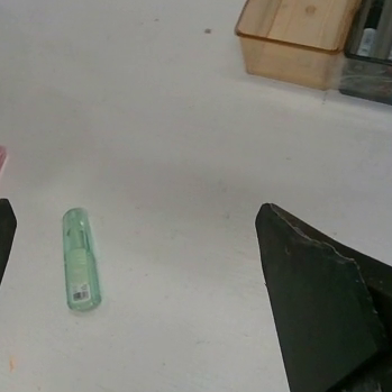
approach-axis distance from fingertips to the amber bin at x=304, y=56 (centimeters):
19.0
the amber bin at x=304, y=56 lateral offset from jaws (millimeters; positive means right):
119
